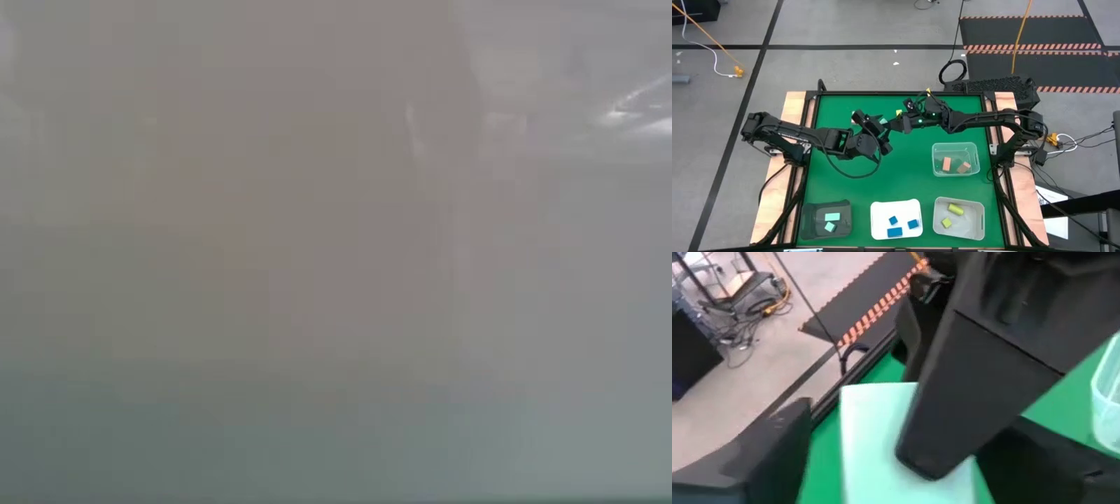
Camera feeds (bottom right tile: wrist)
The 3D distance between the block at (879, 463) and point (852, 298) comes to 218.2 cm.
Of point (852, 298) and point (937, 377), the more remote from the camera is point (852, 298).
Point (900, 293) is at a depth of 202.3 cm.
